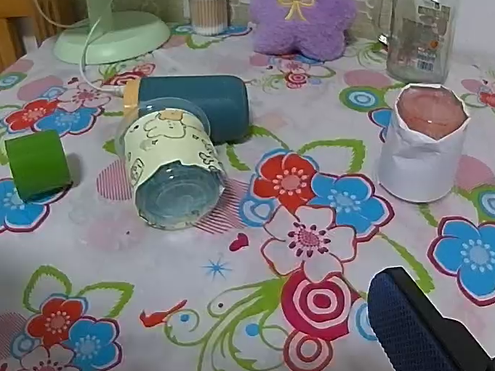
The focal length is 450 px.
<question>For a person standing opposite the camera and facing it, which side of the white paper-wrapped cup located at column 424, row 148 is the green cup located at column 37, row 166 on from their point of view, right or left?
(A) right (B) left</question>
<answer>A</answer>
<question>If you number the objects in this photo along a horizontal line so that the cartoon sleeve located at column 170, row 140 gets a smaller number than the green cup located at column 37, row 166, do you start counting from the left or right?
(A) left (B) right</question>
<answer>B</answer>
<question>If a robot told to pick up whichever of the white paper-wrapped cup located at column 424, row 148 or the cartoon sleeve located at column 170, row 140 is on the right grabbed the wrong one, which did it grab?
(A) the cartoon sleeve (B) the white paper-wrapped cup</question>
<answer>A</answer>
